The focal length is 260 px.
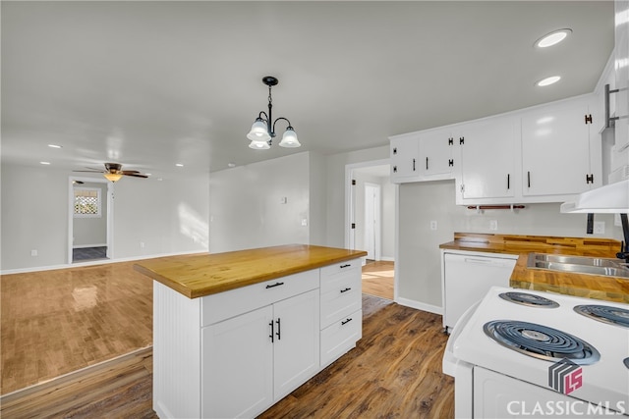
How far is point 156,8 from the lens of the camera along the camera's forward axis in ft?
4.37

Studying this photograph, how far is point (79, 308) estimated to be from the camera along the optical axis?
3.49 m

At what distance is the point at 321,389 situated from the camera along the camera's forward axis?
1.90 m

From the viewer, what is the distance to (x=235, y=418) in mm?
1460

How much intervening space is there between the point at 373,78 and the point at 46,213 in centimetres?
755

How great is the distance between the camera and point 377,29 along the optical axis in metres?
1.49

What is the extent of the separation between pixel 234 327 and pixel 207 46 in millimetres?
1684

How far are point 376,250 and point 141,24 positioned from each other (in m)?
6.19

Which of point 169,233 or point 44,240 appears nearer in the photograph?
point 44,240

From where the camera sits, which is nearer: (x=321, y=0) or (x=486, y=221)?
(x=321, y=0)

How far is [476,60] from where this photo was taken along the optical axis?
1.78m

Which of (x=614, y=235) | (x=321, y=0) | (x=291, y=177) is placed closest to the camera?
(x=321, y=0)

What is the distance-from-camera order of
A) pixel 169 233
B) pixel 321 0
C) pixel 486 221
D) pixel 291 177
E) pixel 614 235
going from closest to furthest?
pixel 321 0
pixel 614 235
pixel 486 221
pixel 291 177
pixel 169 233

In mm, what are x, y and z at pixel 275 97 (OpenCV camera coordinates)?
(-347, -1002, 2363)

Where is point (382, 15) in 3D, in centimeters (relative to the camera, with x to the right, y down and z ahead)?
(36, -101, 138)

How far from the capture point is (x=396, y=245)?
3703mm

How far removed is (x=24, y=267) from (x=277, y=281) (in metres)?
7.17

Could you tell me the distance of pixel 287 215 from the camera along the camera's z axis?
15.6 feet

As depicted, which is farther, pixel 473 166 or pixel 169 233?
pixel 169 233

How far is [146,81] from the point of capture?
2.09 metres

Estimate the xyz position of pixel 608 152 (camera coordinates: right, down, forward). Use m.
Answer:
(2.45, -0.48, 2.20)

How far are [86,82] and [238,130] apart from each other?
150 centimetres

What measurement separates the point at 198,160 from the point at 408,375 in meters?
4.95
